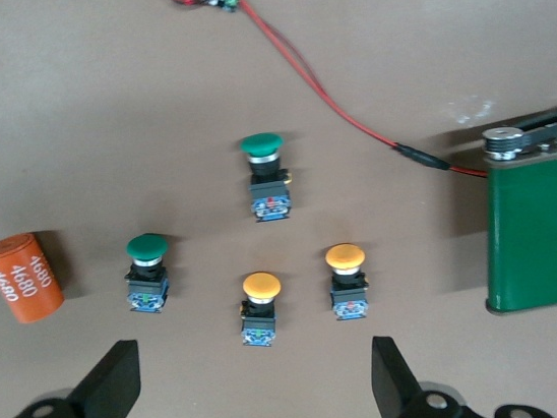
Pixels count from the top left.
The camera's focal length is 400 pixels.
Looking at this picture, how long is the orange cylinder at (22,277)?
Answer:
Around 0.089 meters.
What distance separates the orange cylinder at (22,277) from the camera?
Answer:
Around 0.377 meters.
